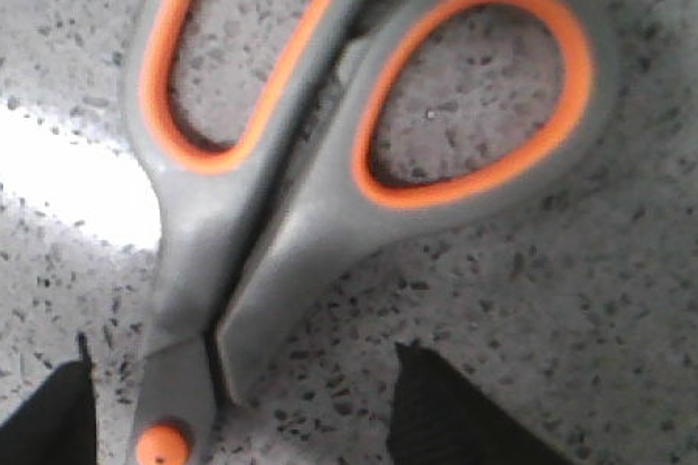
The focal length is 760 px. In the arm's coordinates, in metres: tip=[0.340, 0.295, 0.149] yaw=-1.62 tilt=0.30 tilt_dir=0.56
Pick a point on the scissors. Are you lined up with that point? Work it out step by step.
Scissors: at (199, 299)
Where the gripper would land: (271, 371)
Gap right in the image ≈ -0.013 m
Gap up in the image ≈ 0.013 m
Image right, in the arm's axes = (cos(yaw), sin(yaw)) = (cos(-1.62), sin(-1.62)) = (-0.049, -0.999)
Image up, in the arm's axes = (-sin(yaw), cos(yaw)) = (0.999, -0.049)
Move = gap right × image right + gap up × image up = -0.013 × (-0.049, -0.999) + 0.013 × (0.999, -0.049) = (0.014, 0.012) m
Goal = tip + move = (0.340, 0.295) + (0.014, 0.012) = (0.354, 0.307) m
Distance to move = √(0.014² + 0.012²) = 0.018 m
Lined up (within 0.02 m)? 0.018 < 0.02, so yes
